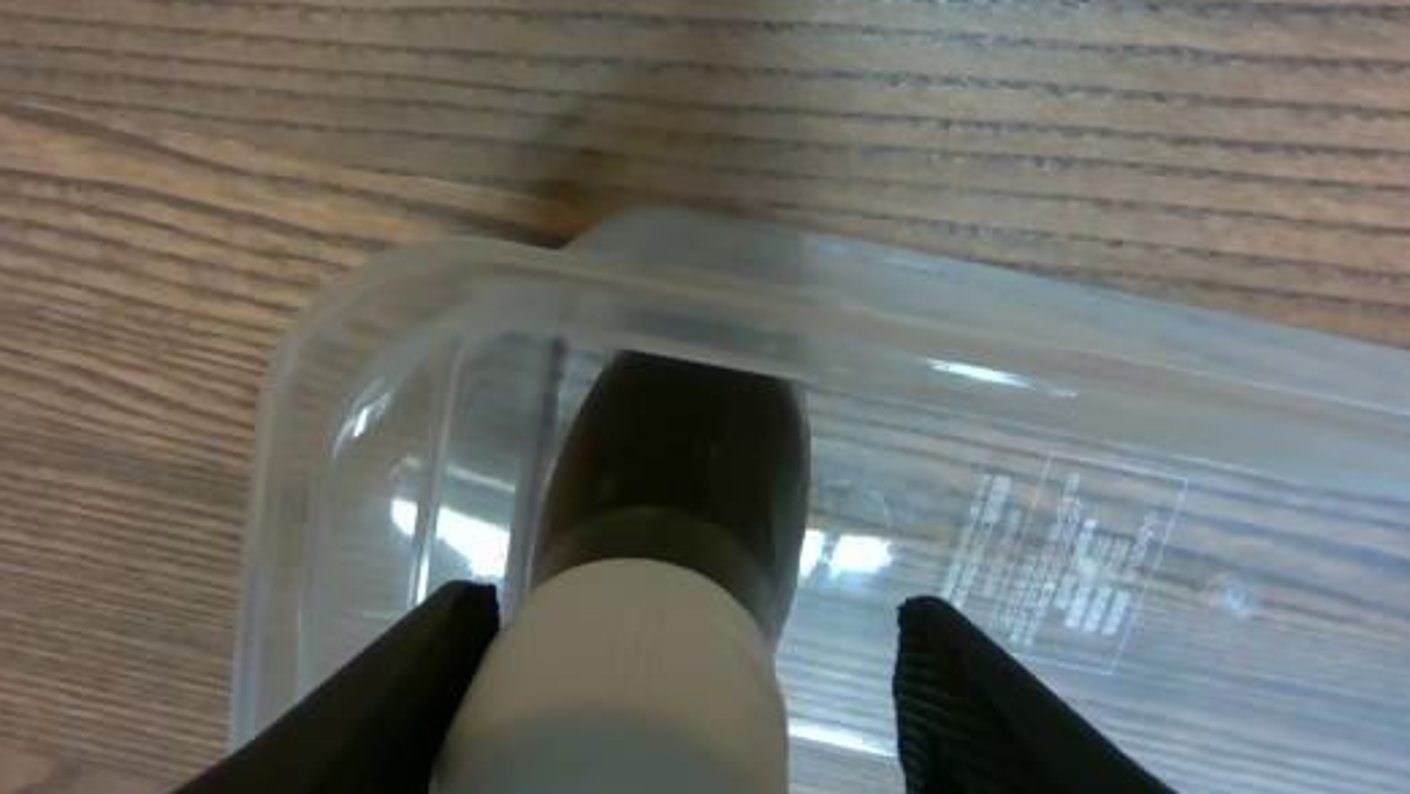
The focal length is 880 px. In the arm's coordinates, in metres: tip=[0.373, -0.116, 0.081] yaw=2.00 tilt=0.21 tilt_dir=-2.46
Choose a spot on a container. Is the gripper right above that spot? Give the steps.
Container: at (1221, 505)
Spot straight below the gripper: (710, 380)
Offset right in the image ≈ 0.107 m
Offset up in the image ≈ -0.026 m
Image right, in the arm's axes = (cos(yaw), sin(yaw)) = (cos(2.00), sin(2.00)) = (-0.416, 0.909)
Image up, in the arm's axes = (-sin(yaw), cos(yaw)) = (-0.909, -0.416)
Move = offset right · image right + offset up · image up = 0.107 · (-0.416, 0.909) + (-0.026) · (-0.909, -0.416) = (-0.021, 0.108) m
New position = tip + move = (0.373, -0.116) + (-0.021, 0.108) = (0.352, -0.008) m
Length of the move = √((-0.021)² + 0.108²) = 0.110 m
Lined up (within 0.02 m)? 0.110 ≥ 0.02, so no
